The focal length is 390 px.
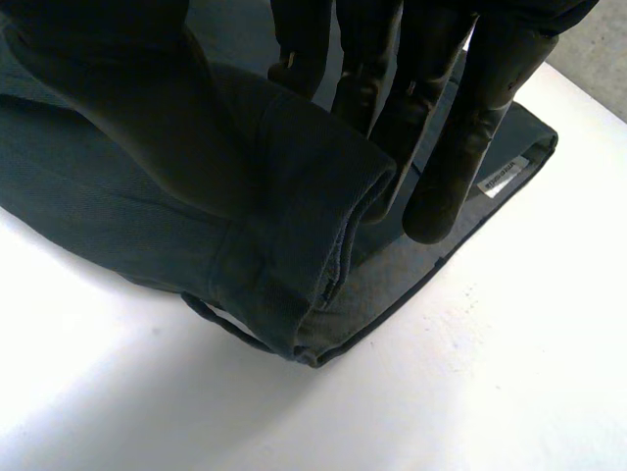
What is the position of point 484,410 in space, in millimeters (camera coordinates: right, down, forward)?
(86, 88, 189)

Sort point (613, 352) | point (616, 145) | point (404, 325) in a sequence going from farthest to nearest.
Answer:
point (616, 145) → point (613, 352) → point (404, 325)

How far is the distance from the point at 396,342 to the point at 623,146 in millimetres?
523

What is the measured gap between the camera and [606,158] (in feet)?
1.515

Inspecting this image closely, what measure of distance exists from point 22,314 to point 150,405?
59 millimetres

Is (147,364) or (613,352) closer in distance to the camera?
(147,364)

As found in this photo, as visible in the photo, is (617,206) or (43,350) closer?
(43,350)

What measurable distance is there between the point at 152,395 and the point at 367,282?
0.115 meters

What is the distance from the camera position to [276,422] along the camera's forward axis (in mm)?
150

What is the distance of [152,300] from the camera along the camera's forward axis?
161mm

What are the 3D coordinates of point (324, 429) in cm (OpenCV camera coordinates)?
(0.6, 7.9, 15.4)

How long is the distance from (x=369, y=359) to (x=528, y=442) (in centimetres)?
9.0

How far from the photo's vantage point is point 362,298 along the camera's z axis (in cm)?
19.9

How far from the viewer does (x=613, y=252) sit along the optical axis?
0.329 m

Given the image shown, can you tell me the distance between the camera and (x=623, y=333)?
0.880 feet

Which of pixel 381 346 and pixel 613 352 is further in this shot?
pixel 613 352

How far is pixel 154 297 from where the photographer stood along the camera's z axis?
16.2cm

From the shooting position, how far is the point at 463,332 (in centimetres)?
21.6

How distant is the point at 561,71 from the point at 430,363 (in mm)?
649

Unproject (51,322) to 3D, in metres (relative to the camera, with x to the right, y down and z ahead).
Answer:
(-0.097, 0.034, 0.143)

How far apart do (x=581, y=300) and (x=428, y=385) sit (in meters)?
0.164

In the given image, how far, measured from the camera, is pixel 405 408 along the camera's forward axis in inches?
6.82

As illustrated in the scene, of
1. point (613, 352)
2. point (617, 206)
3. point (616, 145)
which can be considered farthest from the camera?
point (616, 145)
